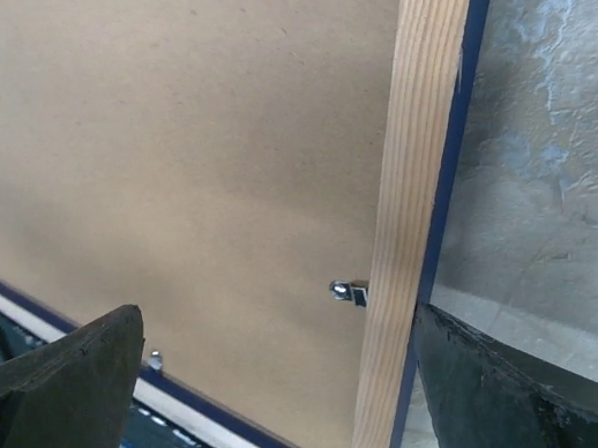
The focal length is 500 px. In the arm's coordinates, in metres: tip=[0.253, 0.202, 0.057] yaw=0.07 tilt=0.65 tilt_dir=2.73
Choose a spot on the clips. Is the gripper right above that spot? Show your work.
Clips: pixel (346, 288)
Spot straight below the gripper: (338, 257)
Error right in the image ≈ 0.004 m
Error up in the image ≈ -0.010 m
Image right, in the arm's axes = (cos(yaw), sin(yaw)) = (cos(0.07), sin(0.07)) = (0.998, 0.070)
Image up, in the arm's axes = (-sin(yaw), cos(yaw)) = (-0.070, 0.998)
Move = error right × image right + error up × image up = 0.004 × (0.998, 0.070) + (-0.010) × (-0.070, 0.998) = (0.005, -0.010) m
Target = tip + move = (0.253, 0.202) + (0.005, -0.010) = (0.258, 0.192) m
Length of the move = √(0.005² + (-0.010)²) = 0.011 m
Lined up (within 0.02 m)? 0.011 < 0.02, so yes
